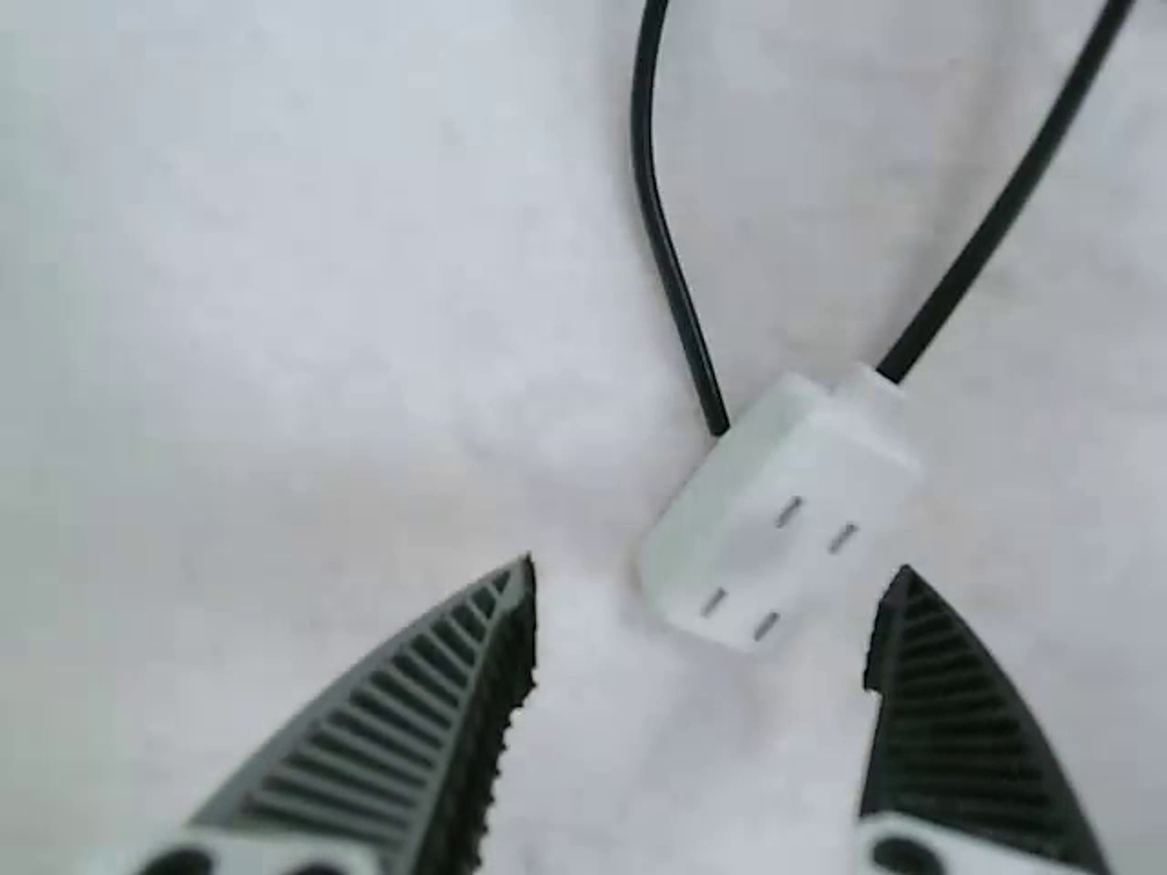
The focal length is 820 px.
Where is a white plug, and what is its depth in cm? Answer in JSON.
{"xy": [841, 447], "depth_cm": 14.2}
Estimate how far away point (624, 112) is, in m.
0.13
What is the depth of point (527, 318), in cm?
14.4
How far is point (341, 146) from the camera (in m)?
0.13
